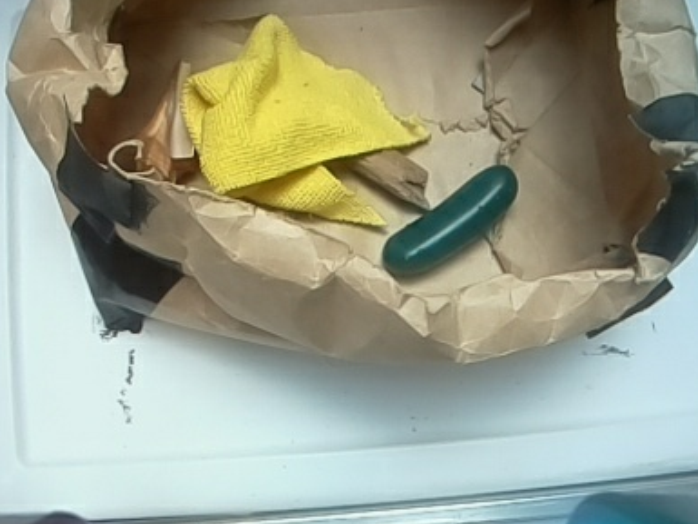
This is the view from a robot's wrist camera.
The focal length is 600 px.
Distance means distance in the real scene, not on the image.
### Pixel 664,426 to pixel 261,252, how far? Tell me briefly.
Pixel 664,426 and pixel 261,252 are 22.5 centimeters apart.

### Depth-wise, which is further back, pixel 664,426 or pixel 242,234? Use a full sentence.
Of the pair pixel 664,426 and pixel 242,234, the one farther out is pixel 664,426.

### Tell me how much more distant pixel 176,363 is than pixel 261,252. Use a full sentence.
The additional distance from the camera to pixel 176,363, beyond pixel 261,252, is 9.7 centimeters.

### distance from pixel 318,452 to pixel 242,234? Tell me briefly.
The straight-line distance between pixel 318,452 and pixel 242,234 is 13.6 centimeters.

